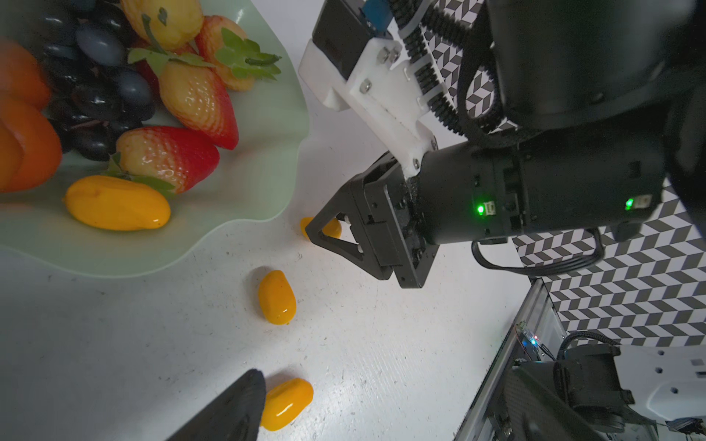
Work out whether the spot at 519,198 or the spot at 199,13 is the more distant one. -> The spot at 199,13
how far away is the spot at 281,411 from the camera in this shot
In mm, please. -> About 167 mm
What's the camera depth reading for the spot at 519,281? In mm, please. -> About 532 mm
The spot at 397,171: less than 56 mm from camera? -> No
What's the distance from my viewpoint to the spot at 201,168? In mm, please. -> About 166 mm
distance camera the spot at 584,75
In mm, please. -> About 74 mm
